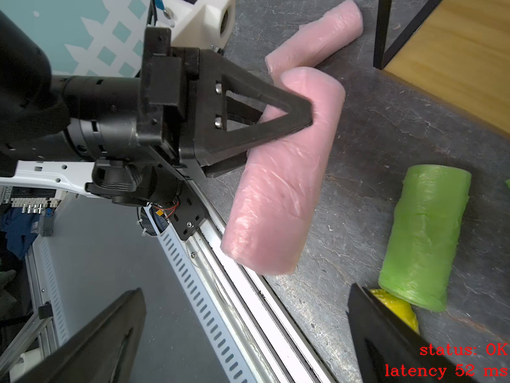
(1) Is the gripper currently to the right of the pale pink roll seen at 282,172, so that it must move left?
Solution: no
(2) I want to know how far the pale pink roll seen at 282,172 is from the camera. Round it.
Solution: 14 centimeters
